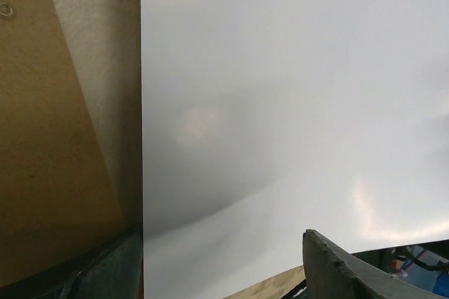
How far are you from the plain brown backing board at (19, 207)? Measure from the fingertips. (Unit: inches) 3.2 inches
